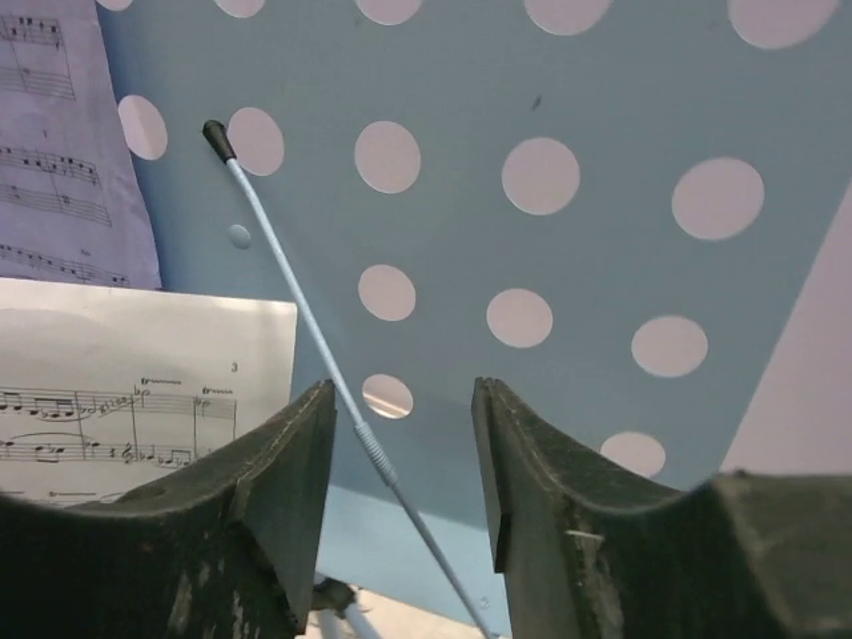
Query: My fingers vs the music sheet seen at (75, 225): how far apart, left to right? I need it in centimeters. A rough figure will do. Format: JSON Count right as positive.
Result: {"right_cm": -12}
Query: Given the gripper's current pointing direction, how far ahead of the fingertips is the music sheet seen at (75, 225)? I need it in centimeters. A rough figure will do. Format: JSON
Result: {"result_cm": 7}
